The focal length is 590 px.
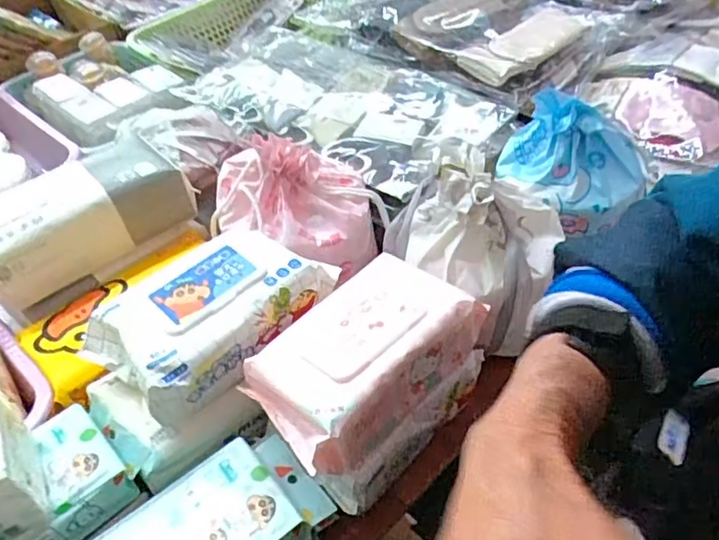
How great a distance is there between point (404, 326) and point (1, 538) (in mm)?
317

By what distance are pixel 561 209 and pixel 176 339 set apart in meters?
0.381

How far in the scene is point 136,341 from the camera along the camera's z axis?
46.7 cm

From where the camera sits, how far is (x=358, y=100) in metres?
0.758

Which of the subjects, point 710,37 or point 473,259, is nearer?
point 473,259

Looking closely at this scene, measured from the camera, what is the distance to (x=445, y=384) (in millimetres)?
500

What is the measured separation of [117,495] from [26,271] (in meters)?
0.251

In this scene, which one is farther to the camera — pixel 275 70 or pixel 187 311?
pixel 275 70

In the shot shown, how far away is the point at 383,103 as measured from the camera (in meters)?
0.760

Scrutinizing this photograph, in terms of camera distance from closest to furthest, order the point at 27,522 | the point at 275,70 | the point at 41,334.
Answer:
the point at 27,522 → the point at 41,334 → the point at 275,70

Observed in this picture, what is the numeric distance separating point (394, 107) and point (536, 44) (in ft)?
0.709

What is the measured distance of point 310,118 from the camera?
2.452 ft

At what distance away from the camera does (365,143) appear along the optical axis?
2.235 feet

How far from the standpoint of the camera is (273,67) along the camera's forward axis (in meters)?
0.871

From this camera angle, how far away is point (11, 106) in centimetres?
93.8

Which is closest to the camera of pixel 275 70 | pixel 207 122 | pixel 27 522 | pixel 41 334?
pixel 27 522

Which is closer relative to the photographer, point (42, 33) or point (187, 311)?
point (187, 311)

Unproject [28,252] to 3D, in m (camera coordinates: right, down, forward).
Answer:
(-0.316, -0.017, 0.587)

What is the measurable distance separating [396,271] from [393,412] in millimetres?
118

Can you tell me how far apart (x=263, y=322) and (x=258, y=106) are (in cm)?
40.9

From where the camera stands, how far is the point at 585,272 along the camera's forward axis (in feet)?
1.024

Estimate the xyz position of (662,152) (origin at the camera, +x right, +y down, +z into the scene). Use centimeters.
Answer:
(34.0, -13.1, 64.4)

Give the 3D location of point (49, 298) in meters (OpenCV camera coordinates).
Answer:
(-0.312, 0.029, 0.618)
